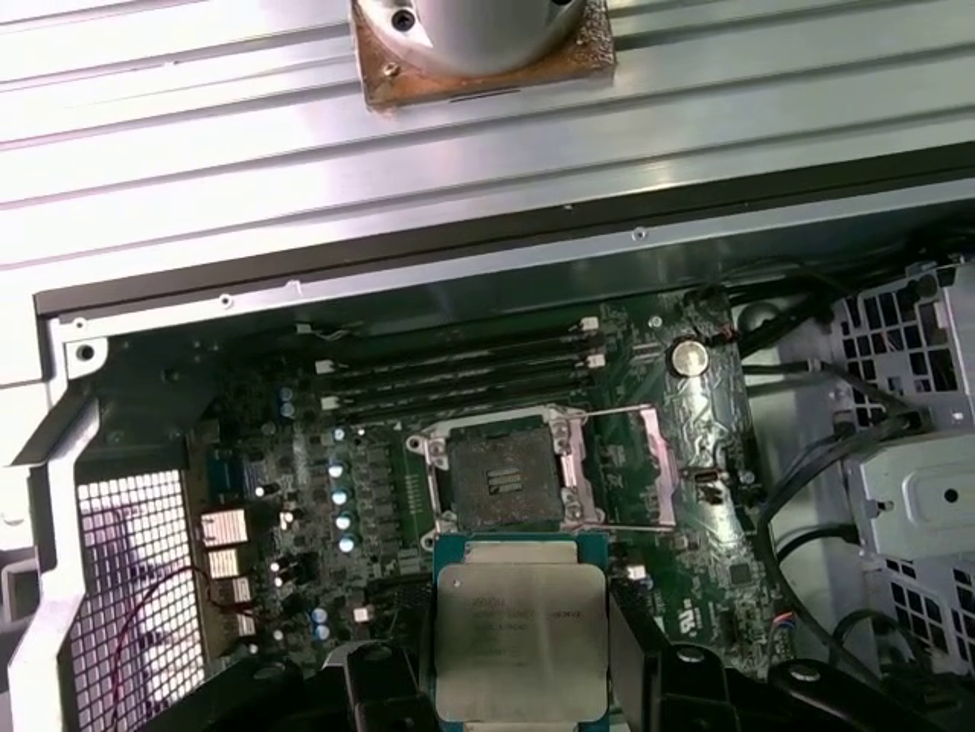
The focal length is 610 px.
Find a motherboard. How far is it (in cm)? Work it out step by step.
Location: (360, 446)
Edges: (201, 525), (757, 480)
Apparent size = √((757 − 201)² + (525 − 480)²) = 558 px
True size ≈ 30.1 cm
Depth = focal length × true size / apparent size = 610 × 30.1 / 558 = 32.9 cm
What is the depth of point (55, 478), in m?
0.212
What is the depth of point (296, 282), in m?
0.198
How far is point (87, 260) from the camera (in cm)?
37.1
